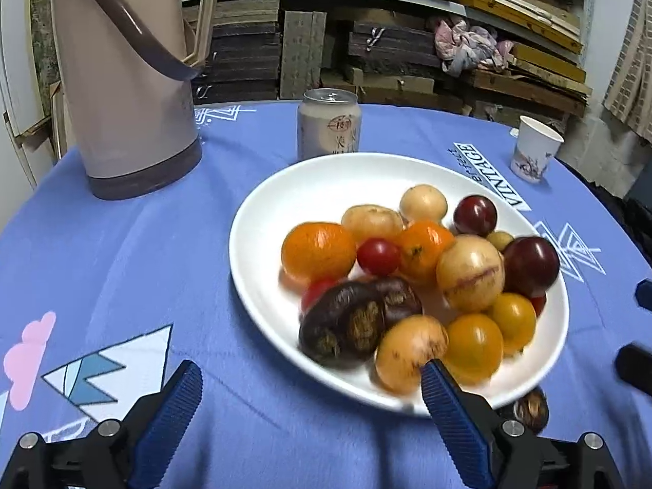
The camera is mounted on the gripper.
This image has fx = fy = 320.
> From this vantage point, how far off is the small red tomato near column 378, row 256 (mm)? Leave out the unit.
191
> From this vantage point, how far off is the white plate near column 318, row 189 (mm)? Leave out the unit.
278
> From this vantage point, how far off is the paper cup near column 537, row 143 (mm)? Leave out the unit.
324
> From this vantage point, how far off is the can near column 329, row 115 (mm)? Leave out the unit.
266
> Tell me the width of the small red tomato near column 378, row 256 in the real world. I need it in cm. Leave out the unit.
2.8
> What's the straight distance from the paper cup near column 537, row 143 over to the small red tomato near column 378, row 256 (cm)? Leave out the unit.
34.8
